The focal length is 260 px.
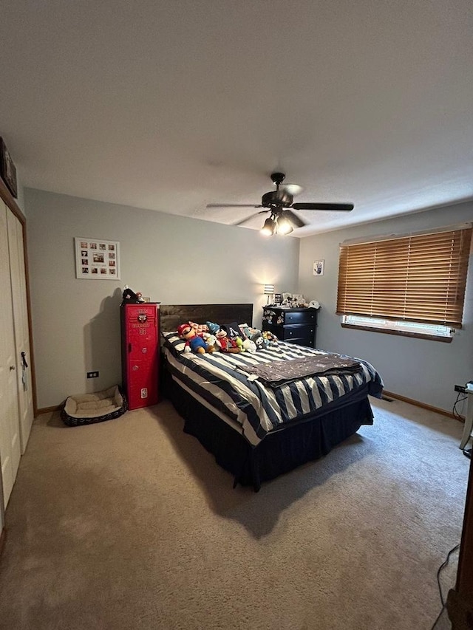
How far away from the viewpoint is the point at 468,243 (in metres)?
2.99

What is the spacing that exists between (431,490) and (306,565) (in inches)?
50.3

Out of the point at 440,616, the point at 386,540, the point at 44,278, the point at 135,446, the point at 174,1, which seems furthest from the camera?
the point at 44,278

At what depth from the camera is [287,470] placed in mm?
2178

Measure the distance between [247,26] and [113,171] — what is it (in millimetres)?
1792

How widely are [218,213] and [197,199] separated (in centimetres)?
56

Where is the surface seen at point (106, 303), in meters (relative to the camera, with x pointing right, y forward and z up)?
(-1.69, 3.37, 0.15)

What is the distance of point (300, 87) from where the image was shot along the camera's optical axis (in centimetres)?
134

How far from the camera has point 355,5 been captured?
37.4 inches

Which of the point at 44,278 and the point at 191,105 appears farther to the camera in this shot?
the point at 44,278

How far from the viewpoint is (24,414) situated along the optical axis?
2438 mm

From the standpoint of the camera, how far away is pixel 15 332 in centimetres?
217

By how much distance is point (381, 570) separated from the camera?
4.64 feet

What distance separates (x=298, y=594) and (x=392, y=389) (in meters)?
3.11

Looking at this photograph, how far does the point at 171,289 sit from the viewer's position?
3.81 m

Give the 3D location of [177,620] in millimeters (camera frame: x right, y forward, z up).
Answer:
(-267, 1175, -1389)

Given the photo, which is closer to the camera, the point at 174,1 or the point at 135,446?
the point at 174,1

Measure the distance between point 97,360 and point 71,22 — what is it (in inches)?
123

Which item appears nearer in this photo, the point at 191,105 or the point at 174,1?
the point at 174,1

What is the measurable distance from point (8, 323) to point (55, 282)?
1191mm

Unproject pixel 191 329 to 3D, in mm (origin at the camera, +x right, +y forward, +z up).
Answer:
(-608, 3461, -188)

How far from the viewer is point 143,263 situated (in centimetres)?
356

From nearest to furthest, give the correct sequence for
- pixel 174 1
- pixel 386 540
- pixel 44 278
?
pixel 174 1 → pixel 386 540 → pixel 44 278
